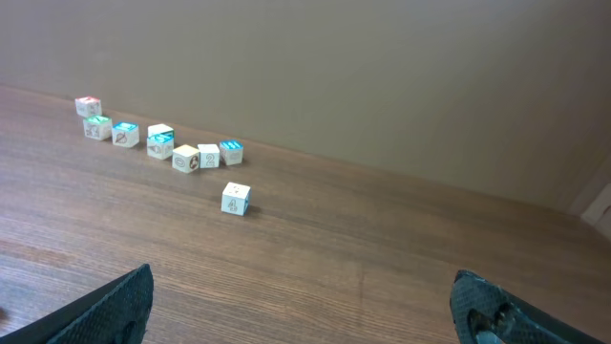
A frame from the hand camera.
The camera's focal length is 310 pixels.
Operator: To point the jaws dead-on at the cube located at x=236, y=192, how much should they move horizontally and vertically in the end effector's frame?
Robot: You'd move 8.8 centimeters to the left and 12.0 centimeters down.
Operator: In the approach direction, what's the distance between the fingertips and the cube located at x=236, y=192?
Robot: I'd say 28.1 centimeters.
